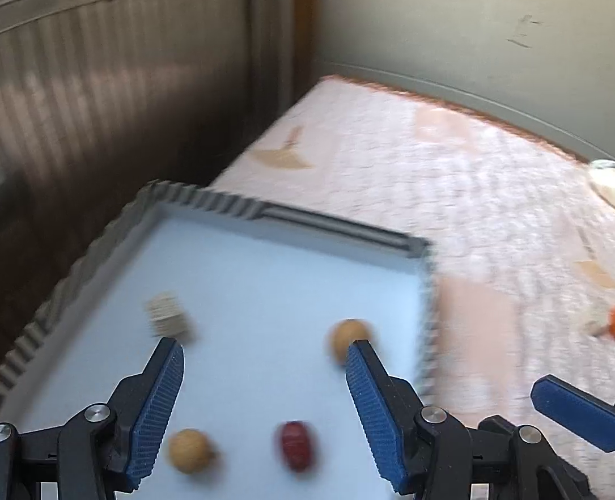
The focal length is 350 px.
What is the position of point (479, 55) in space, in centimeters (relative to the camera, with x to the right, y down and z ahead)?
(39.7, -43.0, 62.6)

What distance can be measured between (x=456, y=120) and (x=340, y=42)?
1.204 feet

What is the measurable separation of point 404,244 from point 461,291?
0.065m

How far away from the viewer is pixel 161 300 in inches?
7.62

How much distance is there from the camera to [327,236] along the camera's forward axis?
257mm

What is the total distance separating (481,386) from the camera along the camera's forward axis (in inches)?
7.83

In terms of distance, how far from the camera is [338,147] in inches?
15.80

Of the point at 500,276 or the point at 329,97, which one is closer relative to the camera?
the point at 500,276

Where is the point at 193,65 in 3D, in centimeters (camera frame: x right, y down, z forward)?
(-14.7, -25.4, 41.1)

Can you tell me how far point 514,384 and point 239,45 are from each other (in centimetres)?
59.1

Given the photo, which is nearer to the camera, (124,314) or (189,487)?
(189,487)

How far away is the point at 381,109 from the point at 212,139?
0.887 feet

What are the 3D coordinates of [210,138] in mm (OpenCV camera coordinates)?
(-150, -179, 521)

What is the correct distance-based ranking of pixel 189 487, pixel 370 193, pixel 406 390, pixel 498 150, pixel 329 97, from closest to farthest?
pixel 406 390 → pixel 189 487 → pixel 370 193 → pixel 498 150 → pixel 329 97

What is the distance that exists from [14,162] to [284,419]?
27.8 cm

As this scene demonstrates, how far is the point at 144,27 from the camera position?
29.5cm

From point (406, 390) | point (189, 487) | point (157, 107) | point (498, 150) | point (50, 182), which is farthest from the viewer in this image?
point (498, 150)

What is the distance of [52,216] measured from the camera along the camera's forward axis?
0.259m

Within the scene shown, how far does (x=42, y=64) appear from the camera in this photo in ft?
0.641

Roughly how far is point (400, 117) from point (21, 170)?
19.24 inches

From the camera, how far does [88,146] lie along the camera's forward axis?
0.929 feet

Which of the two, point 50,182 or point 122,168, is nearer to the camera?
point 50,182

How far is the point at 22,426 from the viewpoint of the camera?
0.139 m
